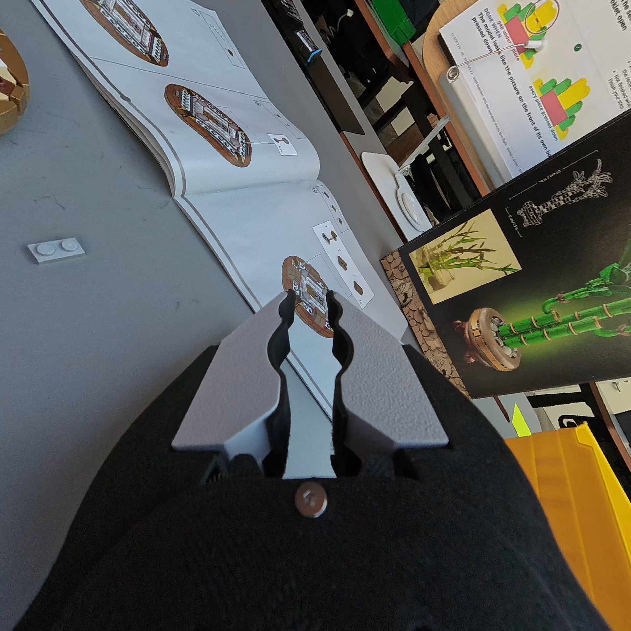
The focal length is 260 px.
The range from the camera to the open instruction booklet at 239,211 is 194 mm.
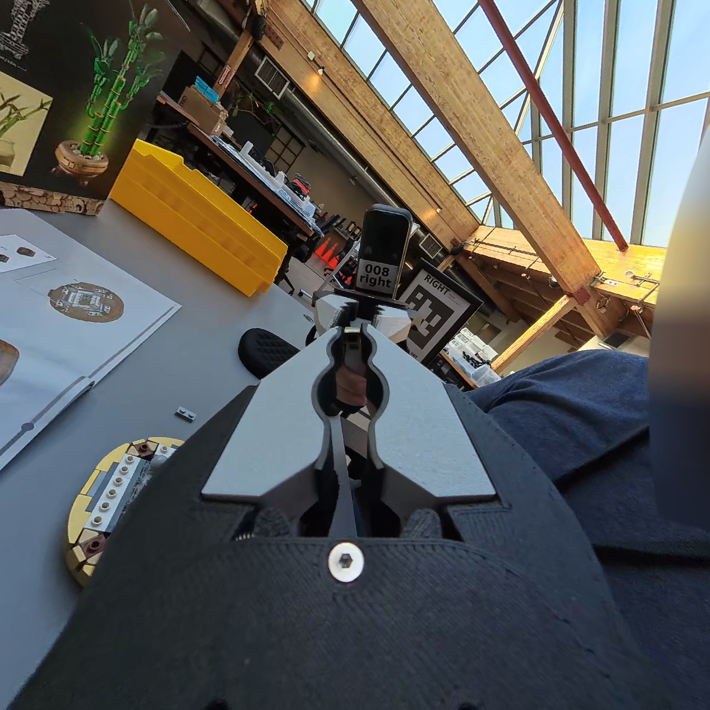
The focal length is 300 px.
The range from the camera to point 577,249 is 4705 mm.
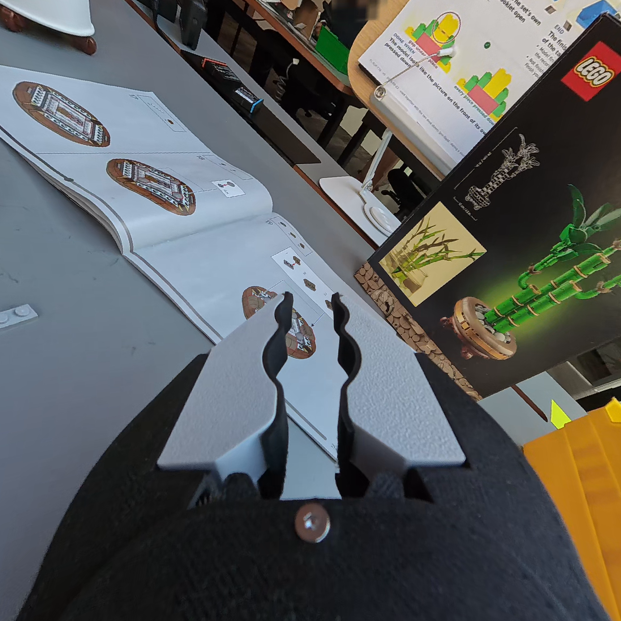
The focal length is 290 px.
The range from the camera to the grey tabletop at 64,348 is 145 mm.
